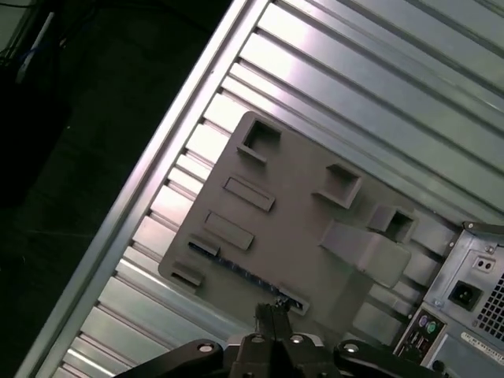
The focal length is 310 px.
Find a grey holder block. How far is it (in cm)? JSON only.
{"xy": [368, 251], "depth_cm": 20.7}
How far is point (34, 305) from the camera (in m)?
1.137
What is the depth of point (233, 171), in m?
0.343
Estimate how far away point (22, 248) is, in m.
1.135
